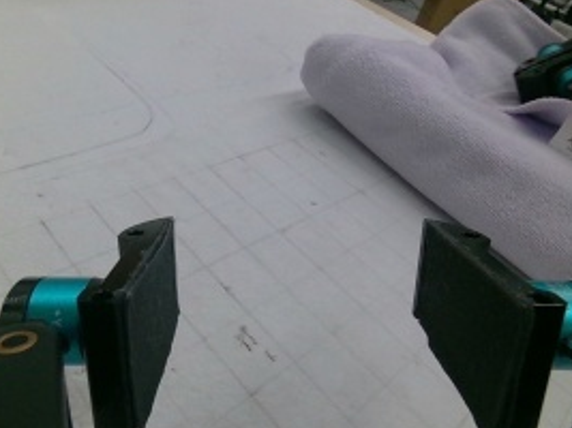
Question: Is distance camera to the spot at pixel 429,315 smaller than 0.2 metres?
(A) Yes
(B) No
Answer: (A)

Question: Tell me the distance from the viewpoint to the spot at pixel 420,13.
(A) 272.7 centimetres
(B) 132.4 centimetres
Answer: (A)

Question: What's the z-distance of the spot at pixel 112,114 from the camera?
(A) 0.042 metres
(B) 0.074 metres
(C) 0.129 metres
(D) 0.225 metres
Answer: (D)

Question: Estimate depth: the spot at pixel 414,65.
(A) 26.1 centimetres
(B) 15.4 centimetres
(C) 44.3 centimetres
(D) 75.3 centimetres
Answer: (A)

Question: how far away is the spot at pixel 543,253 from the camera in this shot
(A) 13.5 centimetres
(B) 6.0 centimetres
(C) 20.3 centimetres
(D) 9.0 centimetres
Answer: (C)

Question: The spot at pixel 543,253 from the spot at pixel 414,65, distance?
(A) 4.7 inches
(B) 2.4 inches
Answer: (A)

